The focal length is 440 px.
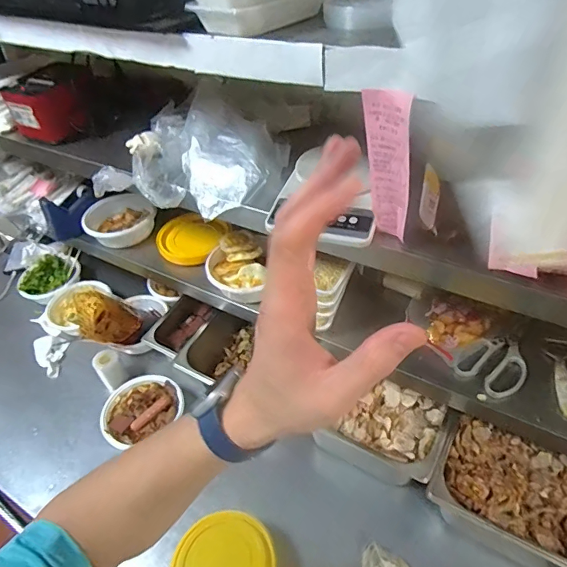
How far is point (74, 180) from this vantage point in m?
1.190

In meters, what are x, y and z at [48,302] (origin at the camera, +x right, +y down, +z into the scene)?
(-0.674, 0.055, 1.277)

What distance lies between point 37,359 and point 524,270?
3.748ft

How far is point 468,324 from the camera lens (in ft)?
2.549

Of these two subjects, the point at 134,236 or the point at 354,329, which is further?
the point at 134,236

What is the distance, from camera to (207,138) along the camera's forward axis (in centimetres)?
76.7

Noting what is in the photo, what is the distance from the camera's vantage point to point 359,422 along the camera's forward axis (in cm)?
84.2

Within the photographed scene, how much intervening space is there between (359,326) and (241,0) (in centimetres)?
60.5

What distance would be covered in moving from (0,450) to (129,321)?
399 millimetres

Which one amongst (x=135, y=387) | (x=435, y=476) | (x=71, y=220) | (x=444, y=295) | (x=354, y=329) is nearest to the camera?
(x=435, y=476)

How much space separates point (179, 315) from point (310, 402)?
0.939m

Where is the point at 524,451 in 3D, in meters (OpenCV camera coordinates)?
(0.413, 0.288, 0.760)

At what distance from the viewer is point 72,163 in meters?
1.216

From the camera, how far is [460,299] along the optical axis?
80.6 centimetres

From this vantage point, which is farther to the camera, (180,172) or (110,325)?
(110,325)

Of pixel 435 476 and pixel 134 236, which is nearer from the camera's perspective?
pixel 435 476

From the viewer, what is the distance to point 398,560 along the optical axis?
0.747 m

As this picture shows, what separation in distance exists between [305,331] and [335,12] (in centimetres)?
44.1

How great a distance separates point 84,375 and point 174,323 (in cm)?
26.1

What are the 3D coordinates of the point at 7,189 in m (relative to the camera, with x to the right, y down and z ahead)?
(-0.802, -0.274, 1.294)

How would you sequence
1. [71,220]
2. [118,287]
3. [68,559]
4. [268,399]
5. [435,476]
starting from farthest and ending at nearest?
[118,287], [71,220], [435,476], [68,559], [268,399]

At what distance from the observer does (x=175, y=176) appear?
30.80 inches

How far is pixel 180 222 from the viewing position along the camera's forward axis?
1.099 m
